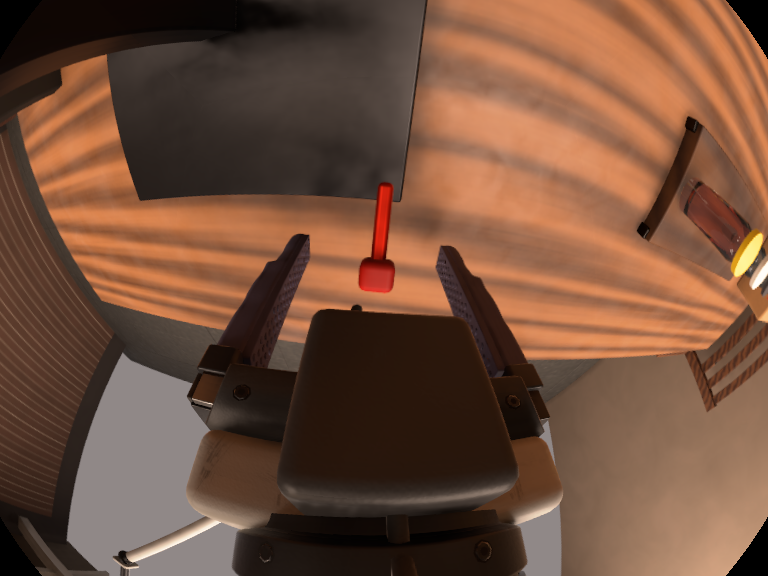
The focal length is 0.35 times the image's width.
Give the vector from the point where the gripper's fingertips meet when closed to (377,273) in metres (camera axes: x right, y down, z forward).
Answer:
(0.003, 0.016, -0.037)

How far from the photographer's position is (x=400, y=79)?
10.5 centimetres

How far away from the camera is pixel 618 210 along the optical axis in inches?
6.12

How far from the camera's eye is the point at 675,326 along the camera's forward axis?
0.861 ft

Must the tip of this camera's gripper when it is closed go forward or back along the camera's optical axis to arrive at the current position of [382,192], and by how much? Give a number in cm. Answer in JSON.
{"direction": "back", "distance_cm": 4.1}

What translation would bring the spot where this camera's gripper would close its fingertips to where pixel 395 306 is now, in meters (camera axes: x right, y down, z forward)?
(0.017, 0.041, 0.087)

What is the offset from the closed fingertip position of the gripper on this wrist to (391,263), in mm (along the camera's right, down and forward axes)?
(10, 11, -34)

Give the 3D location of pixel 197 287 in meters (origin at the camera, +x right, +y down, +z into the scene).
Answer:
(-0.211, -0.001, 0.254)

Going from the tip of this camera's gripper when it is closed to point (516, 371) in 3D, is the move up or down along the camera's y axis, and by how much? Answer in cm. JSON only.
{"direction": "down", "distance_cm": 5.1}

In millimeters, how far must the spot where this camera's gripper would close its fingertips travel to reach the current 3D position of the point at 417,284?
76

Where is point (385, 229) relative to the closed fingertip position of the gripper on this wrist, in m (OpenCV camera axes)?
(0.007, -0.006, -0.035)

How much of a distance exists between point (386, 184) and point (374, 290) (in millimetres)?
53

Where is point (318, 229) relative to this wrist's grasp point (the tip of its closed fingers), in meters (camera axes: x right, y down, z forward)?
(-0.043, -0.021, 0.029)

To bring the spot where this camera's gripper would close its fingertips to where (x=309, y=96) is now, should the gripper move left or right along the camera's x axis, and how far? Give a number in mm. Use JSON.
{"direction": "left", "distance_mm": 33}

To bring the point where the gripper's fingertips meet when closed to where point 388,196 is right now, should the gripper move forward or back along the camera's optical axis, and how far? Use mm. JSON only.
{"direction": "back", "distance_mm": 40}

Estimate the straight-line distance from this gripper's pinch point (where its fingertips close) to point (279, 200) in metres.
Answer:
0.081

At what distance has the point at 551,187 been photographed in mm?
155

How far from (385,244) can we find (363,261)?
0.014 m

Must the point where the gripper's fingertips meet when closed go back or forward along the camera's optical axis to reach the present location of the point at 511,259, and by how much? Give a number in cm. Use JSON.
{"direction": "forward", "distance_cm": 3.7}
